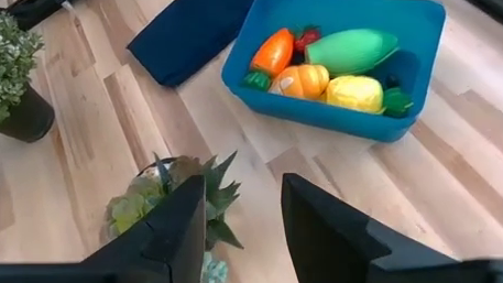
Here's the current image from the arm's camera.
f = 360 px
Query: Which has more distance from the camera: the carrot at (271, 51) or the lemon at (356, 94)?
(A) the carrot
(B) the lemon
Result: A
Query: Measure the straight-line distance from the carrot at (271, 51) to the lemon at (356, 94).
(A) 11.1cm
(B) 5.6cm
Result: A
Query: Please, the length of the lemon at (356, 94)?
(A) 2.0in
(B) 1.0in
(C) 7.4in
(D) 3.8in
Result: A
